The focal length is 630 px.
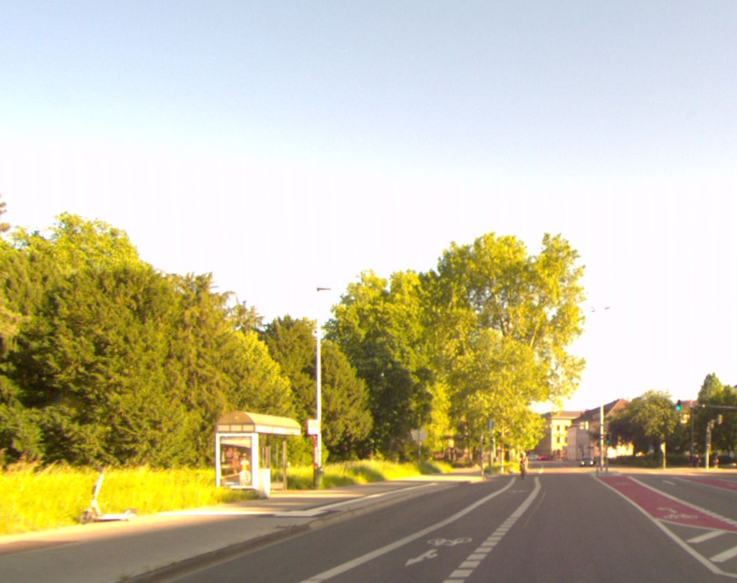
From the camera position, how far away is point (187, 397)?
54.7m

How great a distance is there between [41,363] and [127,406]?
10892mm

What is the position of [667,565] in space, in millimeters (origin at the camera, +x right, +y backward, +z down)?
(4113, -7778, 3719)

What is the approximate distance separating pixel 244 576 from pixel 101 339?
4560cm

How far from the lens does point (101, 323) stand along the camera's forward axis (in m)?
51.0

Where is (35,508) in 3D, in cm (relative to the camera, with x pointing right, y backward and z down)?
(-664, -1527, 464)

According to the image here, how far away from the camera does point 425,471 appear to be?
4624 centimetres

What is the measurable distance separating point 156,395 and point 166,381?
2153 millimetres

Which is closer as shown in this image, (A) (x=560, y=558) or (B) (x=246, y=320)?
(A) (x=560, y=558)

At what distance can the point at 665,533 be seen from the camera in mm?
11018

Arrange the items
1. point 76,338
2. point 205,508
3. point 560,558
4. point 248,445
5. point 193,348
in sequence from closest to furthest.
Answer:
1. point 560,558
2. point 205,508
3. point 248,445
4. point 76,338
5. point 193,348

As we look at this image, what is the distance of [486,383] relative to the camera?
210ft

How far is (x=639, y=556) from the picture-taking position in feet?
28.5

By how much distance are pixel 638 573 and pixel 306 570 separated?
16.6 feet

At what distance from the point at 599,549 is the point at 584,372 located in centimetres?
6934

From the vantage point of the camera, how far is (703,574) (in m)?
6.90

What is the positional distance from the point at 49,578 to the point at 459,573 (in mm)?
5350

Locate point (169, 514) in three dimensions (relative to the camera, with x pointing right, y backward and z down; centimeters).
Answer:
(-491, -1767, 569)

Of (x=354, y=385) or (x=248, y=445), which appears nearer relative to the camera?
(x=248, y=445)

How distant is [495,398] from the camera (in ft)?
205

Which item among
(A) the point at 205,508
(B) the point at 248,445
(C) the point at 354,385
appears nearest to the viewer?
(A) the point at 205,508

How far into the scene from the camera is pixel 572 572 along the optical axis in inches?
309

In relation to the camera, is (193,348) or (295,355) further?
(295,355)
